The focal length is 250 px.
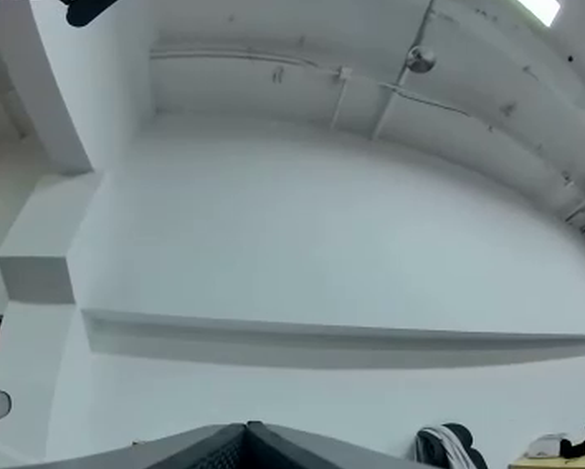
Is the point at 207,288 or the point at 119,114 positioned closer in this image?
the point at 207,288

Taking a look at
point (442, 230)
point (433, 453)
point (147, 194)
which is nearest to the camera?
point (433, 453)

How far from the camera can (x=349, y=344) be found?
1.061m

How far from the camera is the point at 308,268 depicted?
3.549 ft

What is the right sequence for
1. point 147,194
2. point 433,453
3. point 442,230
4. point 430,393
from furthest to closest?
point 442,230
point 147,194
point 430,393
point 433,453

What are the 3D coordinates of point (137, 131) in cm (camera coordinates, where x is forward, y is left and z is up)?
(150.3, 99.7, 75.2)

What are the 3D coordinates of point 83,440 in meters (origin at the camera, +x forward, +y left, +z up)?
(0.536, 0.803, -0.764)

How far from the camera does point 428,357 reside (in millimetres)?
1108

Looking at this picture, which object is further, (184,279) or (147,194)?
(147,194)

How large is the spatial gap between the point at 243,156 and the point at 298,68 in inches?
29.59

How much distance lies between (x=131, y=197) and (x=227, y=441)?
1.375m

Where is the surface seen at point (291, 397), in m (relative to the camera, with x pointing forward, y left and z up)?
(0.861, -0.016, -0.642)

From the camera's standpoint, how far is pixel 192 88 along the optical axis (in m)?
1.674

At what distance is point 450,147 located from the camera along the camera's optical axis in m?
2.137

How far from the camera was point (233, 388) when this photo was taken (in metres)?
0.830

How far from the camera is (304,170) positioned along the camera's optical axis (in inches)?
60.33

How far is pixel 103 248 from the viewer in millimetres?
928

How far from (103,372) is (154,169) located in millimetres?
1109

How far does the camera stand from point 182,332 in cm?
92.3

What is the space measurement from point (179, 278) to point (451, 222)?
165.7 centimetres

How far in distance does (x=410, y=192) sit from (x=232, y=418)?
1662mm

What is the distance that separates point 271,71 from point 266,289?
1505 mm
